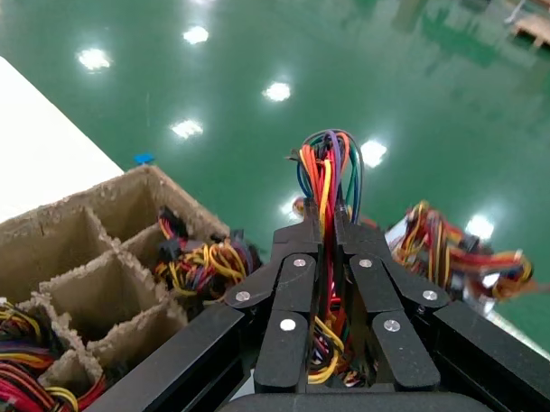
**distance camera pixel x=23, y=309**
0.398 m.

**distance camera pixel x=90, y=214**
0.474 m.

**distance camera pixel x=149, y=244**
0.496 m.

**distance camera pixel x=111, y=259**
0.452 m.

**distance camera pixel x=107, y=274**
0.459 m.

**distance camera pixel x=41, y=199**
0.774 m.

